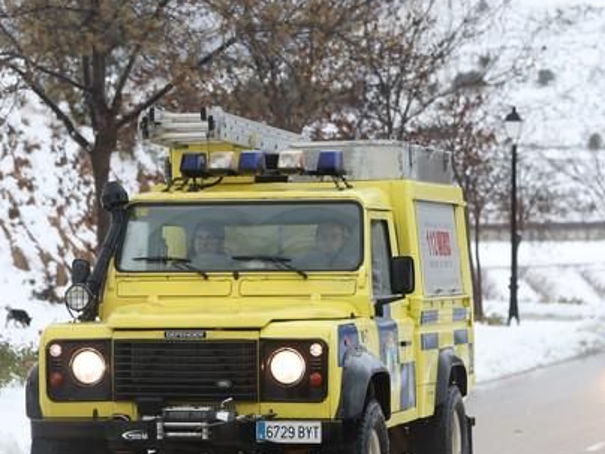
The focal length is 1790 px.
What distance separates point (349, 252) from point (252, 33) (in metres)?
11.1

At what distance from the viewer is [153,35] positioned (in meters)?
21.1

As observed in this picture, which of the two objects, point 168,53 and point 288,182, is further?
point 168,53

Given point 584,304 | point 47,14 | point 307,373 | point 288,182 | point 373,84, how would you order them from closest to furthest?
point 307,373 → point 288,182 → point 47,14 → point 373,84 → point 584,304

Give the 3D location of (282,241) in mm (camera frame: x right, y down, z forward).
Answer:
(-130, 96, 11532)

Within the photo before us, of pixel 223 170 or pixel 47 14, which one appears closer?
pixel 223 170

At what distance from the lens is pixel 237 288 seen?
11.3 m

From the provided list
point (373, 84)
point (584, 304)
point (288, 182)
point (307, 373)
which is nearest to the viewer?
point (307, 373)

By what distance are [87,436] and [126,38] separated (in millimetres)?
11254

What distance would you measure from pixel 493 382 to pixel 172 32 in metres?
7.15

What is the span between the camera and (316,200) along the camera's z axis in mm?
11576

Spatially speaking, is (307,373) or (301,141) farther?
(301,141)

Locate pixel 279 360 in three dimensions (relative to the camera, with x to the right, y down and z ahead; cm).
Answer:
(-13, 77, 1035)

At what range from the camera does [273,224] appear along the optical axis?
1160cm

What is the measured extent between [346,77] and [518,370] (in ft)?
17.6

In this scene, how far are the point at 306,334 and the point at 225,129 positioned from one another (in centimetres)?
244

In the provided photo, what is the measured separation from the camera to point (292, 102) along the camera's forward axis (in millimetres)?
26525

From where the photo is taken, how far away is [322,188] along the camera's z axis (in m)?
12.0

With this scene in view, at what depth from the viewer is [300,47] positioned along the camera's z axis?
24.7 meters

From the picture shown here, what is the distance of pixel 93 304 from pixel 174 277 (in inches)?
21.8

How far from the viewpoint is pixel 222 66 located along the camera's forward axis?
24314 millimetres

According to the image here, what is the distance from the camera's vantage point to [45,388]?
10.6m

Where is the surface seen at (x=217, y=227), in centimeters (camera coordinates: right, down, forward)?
(-55, 0, 1164)
